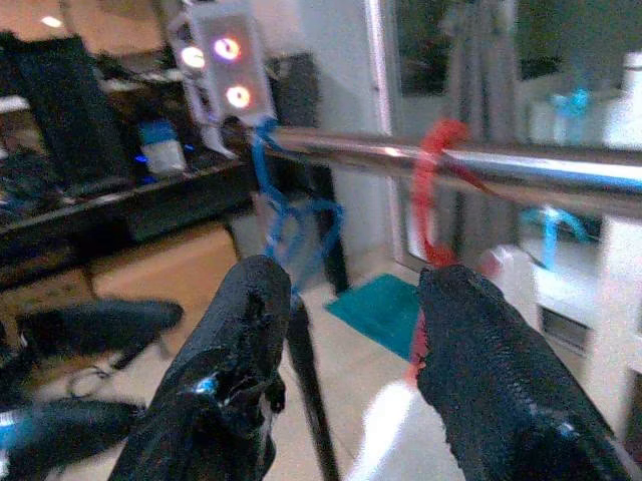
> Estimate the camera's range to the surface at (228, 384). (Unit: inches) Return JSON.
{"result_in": 2.5}
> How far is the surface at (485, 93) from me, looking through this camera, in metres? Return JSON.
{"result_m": 0.995}
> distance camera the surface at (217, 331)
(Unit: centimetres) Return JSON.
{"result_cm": 7.0}
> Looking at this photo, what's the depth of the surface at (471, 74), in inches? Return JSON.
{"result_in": 39.1}
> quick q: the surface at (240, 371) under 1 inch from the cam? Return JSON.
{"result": false}
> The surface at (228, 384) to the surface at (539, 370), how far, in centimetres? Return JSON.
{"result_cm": 4.7}
